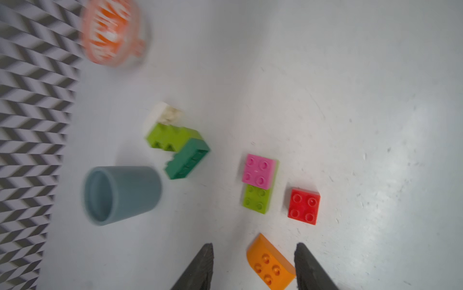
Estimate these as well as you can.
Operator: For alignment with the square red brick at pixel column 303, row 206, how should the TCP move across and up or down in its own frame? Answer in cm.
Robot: Right 6.2 cm / down 3.5 cm
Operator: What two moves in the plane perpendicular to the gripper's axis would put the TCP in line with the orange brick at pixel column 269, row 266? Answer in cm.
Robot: Right 2.6 cm / down 9.8 cm
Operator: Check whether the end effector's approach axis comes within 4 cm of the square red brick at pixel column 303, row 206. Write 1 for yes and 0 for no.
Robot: 0
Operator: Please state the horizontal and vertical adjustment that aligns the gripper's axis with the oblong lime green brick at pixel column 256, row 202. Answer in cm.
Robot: Right 1.4 cm / down 4.6 cm
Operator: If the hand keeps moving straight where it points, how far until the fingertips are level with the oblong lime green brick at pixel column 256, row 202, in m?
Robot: Roughly 0.088 m
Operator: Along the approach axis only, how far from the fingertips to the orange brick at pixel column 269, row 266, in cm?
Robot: Roughly 4.8 cm
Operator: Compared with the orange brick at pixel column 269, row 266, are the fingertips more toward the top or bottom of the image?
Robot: Top
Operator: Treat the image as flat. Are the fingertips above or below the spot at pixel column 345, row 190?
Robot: Below
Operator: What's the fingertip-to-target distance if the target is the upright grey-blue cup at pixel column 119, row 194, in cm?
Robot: Roughly 20.9 cm
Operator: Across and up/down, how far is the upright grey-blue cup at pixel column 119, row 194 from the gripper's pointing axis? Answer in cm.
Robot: Left 17.0 cm / down 5.3 cm
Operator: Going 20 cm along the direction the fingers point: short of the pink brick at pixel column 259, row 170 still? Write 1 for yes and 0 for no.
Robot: 0
